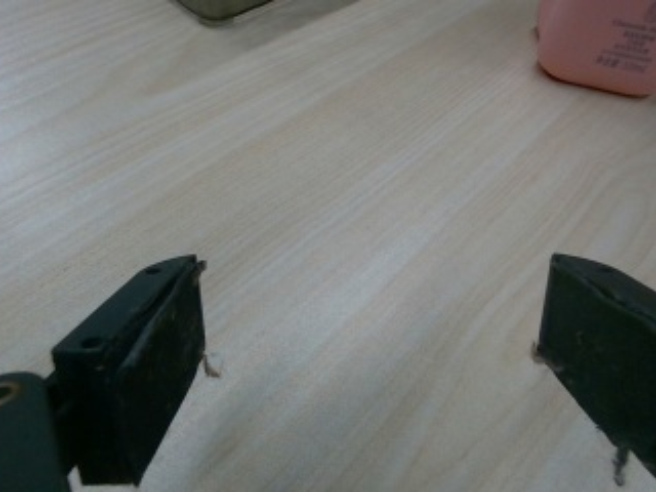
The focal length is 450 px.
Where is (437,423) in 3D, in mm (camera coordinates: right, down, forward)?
(31, 49, 123)

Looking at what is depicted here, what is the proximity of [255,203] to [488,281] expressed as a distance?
0.285 ft

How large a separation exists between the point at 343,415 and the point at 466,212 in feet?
0.292

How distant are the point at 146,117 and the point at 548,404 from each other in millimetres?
179

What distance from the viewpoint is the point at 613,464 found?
0.120 metres

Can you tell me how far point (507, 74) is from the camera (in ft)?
0.729

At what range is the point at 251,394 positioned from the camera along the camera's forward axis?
12.4 centimetres

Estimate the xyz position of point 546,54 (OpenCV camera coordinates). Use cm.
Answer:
(10.6, -9.3, 21.3)

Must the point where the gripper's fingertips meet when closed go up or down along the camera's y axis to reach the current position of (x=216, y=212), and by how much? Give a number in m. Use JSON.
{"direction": "up", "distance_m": 0.020}

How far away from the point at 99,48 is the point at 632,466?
0.260 metres

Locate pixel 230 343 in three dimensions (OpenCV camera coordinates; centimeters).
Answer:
(-2.9, 2.9, 13.2)

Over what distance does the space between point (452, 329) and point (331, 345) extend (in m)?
0.039

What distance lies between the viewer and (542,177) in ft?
0.597

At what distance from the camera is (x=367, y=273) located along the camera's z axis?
14.9 centimetres

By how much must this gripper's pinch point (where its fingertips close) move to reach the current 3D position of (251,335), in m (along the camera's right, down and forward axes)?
(-0.035, 0.019, 0.021)

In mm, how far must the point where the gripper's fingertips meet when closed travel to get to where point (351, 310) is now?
31

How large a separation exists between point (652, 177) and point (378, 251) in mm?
131

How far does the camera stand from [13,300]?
0.441ft

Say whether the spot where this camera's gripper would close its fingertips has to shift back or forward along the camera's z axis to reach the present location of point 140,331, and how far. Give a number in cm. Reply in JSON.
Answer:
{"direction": "back", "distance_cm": 4.5}

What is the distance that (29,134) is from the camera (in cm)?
17.4

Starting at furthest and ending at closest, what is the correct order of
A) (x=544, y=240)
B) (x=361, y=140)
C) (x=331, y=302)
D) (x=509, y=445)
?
(x=361, y=140) > (x=544, y=240) > (x=331, y=302) > (x=509, y=445)

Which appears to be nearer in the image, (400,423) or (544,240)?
(400,423)

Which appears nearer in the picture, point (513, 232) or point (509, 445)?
point (509, 445)

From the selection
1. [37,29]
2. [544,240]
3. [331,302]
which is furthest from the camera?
[37,29]

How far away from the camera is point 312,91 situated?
0.202m

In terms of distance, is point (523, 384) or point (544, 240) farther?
point (544, 240)

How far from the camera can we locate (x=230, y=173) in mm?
170
